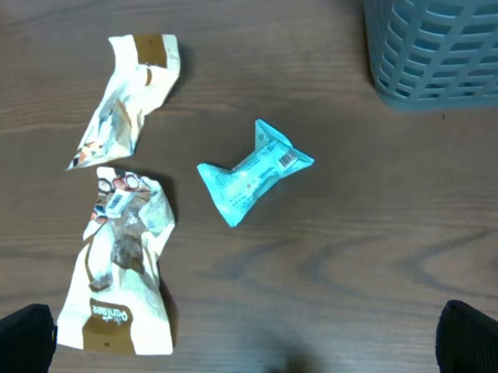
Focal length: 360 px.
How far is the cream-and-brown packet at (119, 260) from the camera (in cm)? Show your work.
True size: about 21.3 cm
Edges: (113, 351), (125, 173)
Apparent size = sqrt((125 - 113)^2 + (351 - 173)^2) = 178 px
Distance = focal length * true size / apparent size = 360 * 21.3 / 178 = 43.1 cm
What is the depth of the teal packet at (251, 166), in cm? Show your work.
True size: about 11.5 cm
Edges: (212, 199), (286, 139)
Apparent size = sqrt((286 - 212)^2 + (199 - 139)^2) = 95 px
Distance = focal length * true size / apparent size = 360 * 11.5 / 95 = 43.6 cm
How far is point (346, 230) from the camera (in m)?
0.418
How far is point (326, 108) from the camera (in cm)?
46.7
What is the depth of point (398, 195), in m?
0.419
